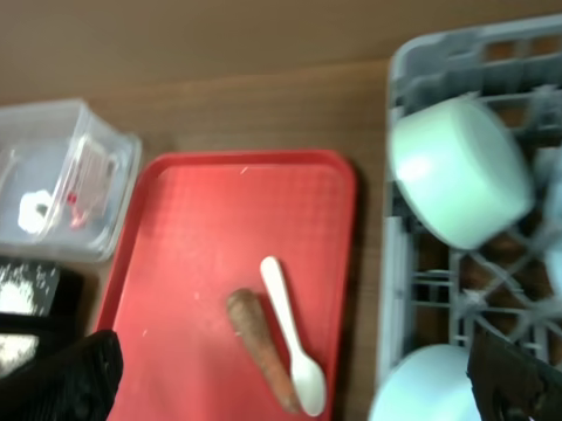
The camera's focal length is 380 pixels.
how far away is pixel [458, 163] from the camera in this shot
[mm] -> Pixel [458, 163] sits about 243 mm away.
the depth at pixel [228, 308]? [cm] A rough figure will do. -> That's 39 cm.
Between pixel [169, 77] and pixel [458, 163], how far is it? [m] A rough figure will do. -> Around 0.47 m.
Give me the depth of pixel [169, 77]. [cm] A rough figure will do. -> 58 cm, roughly.
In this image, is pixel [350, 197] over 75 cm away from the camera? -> No.
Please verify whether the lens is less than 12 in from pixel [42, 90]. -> No.
